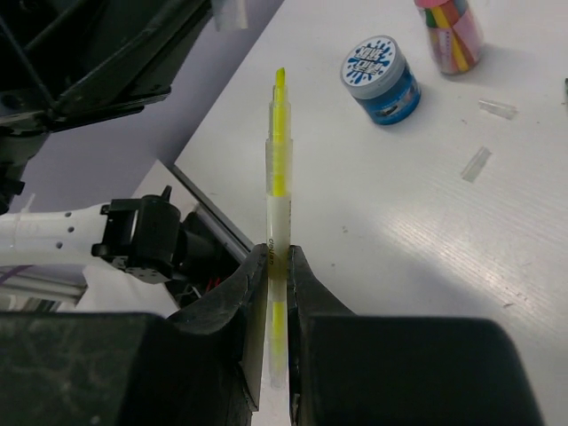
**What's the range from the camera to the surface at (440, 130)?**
I'd say 35.1 cm.

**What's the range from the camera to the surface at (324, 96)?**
I'd say 47.0 cm.

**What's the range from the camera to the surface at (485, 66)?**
I'd say 34.7 cm.

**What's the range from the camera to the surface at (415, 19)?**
I'd say 42.4 cm.

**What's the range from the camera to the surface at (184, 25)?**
I'd say 11.6 cm.

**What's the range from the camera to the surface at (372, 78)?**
I'd say 33.7 cm.

